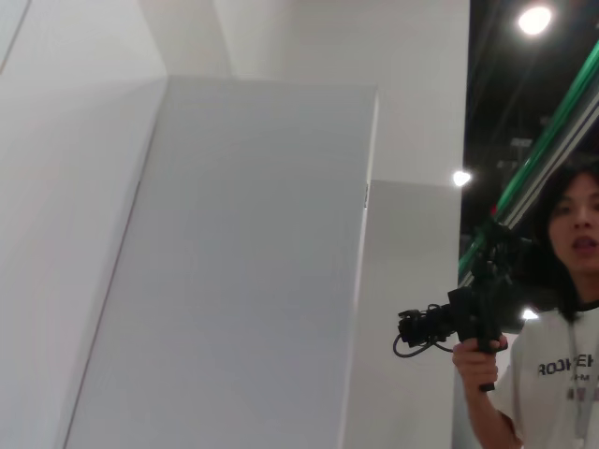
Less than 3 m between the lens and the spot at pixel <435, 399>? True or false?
True
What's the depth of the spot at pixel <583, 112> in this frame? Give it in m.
Approximately 3.012 m
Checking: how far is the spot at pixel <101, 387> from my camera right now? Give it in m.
Approximately 0.826 m
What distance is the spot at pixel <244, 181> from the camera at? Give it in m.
Approximately 0.939 m
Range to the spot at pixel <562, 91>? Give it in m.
Approximately 3.843 m
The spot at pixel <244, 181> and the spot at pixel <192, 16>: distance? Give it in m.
Approximately 0.449 m
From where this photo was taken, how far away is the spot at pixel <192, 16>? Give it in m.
Approximately 1.179 m
